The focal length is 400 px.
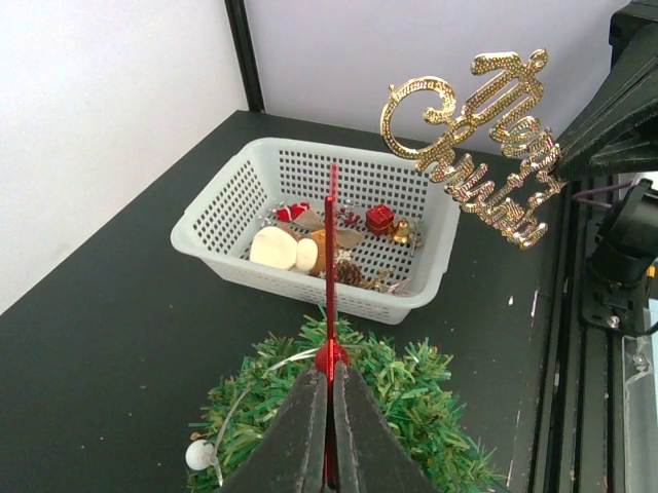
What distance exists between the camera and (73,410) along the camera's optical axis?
0.480 meters

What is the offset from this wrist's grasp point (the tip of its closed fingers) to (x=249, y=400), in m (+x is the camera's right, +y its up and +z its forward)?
(-0.043, -0.046, 0.115)

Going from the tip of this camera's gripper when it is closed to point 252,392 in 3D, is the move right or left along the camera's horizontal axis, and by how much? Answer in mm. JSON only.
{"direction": "left", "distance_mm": 41}

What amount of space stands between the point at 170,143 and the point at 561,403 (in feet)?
2.554

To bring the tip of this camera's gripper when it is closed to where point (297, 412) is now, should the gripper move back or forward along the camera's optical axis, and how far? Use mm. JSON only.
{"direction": "back", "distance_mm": 26}

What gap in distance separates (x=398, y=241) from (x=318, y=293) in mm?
178

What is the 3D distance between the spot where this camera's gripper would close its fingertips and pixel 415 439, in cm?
14.2

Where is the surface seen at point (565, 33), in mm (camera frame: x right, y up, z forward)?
(381, 350, 647)

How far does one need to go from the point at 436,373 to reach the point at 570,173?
13.9 centimetres

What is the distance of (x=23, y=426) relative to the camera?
1.543 feet

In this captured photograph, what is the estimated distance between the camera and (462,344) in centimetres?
50.5

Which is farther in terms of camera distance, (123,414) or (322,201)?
(322,201)

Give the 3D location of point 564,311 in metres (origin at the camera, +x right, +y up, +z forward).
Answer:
(0.312, -0.083, 0.535)

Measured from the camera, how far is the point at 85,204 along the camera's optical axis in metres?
0.668

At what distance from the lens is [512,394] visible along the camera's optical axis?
0.457 m

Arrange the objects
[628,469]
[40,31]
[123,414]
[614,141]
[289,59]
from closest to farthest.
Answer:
[614,141], [628,469], [123,414], [40,31], [289,59]

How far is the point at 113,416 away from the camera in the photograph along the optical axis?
1.548 ft

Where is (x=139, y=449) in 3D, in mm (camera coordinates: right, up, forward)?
(-213, -222, 445)

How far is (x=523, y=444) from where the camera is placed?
0.426 m

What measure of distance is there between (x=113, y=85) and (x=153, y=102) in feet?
0.287

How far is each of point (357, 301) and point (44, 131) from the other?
50.9 centimetres

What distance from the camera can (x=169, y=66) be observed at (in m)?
0.746

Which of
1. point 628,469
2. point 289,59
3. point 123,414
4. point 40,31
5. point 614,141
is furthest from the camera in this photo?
point 289,59

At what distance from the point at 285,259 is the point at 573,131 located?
422mm

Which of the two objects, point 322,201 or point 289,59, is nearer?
point 322,201

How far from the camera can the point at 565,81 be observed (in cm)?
69.5

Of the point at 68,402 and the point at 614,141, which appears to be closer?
the point at 614,141
